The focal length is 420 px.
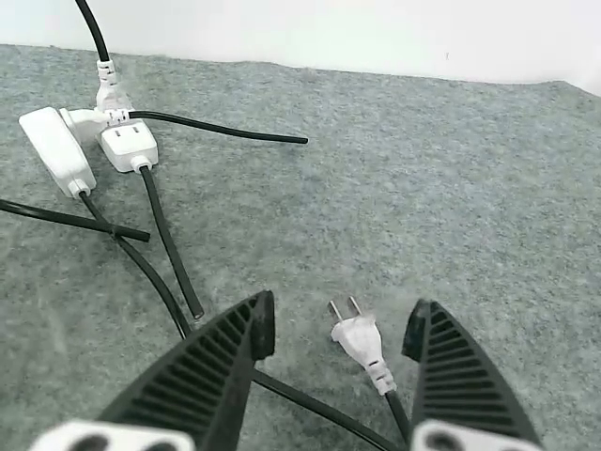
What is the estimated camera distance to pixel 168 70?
0.349m

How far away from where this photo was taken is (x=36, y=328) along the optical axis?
0.194m

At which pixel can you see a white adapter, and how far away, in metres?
(56, 149), 0.237 metres

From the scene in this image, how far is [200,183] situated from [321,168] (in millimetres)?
82

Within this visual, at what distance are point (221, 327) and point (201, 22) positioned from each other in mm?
341

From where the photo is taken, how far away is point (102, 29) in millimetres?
364

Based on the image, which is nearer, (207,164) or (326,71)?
(207,164)

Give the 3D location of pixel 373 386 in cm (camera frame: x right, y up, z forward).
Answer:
(3.0, -7.4, 19.6)

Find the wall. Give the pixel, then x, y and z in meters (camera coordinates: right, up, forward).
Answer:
(376, 38), at (0.063, 0.175, 0.397)

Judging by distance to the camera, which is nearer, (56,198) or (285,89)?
(56,198)

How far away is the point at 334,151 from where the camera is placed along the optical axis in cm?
30.7

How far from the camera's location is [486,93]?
398 mm

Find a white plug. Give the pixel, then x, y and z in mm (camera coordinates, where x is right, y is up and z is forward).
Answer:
(360,336), at (24, -52, 199)

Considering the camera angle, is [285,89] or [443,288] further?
[285,89]

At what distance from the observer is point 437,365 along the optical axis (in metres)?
0.096

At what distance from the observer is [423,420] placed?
0.272ft

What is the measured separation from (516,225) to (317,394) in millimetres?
179

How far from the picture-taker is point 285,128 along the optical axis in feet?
1.043

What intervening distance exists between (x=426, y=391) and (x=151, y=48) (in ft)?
1.218

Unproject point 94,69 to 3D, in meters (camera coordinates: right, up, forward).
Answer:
(-0.168, 0.123, 0.334)
